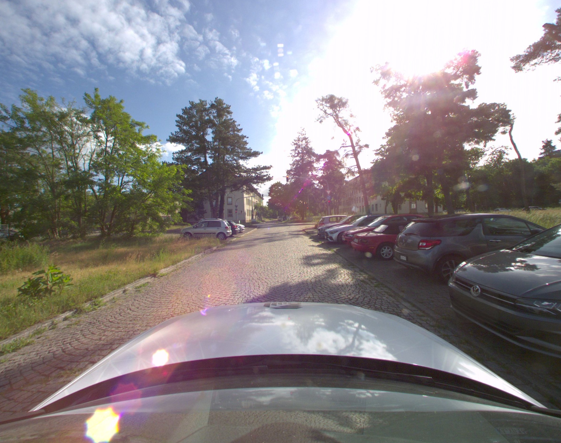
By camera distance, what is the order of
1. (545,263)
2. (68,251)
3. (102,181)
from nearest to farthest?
(545,263) < (68,251) < (102,181)

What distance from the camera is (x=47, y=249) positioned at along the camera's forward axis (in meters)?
7.60

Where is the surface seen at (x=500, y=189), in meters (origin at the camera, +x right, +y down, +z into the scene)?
(71.73, -10.26, 74.75)

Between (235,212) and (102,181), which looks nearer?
(102,181)

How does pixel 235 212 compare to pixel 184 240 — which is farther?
pixel 235 212

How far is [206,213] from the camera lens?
204ft

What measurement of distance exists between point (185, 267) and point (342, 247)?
23.1ft

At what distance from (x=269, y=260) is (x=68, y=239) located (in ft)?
45.4

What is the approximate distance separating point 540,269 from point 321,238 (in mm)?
12925

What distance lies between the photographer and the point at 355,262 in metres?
7.61

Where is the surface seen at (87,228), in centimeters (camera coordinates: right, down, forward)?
(-1361, 51, 1615)

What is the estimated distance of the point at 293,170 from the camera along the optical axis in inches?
2408

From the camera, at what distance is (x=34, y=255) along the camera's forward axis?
8.37 meters

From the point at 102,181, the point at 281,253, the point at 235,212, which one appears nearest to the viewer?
the point at 281,253

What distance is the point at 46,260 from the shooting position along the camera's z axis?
305 inches

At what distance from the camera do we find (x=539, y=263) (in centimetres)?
270

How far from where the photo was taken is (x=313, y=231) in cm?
2145

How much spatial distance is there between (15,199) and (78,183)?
6104 mm

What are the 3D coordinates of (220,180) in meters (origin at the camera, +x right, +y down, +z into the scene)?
(-9.10, -6.13, 34.52)

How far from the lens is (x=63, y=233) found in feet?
48.3

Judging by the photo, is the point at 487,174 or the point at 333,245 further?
the point at 487,174

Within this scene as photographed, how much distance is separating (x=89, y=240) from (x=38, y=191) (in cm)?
410

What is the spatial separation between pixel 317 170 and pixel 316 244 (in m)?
46.0
